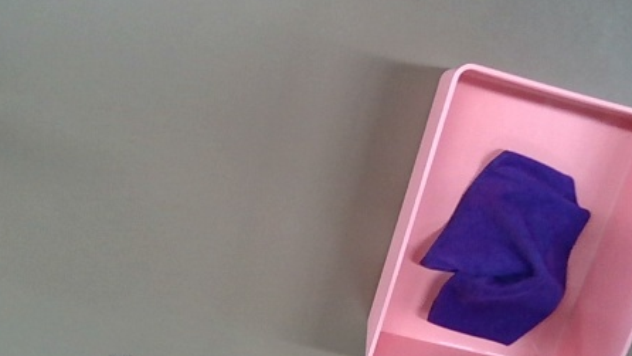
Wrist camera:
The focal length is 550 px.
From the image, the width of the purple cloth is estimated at 13.6 cm.
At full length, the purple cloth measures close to 20.5 cm.
